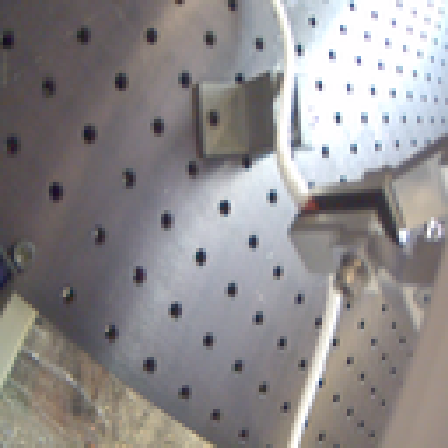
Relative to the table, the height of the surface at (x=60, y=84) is 0.0 inches.
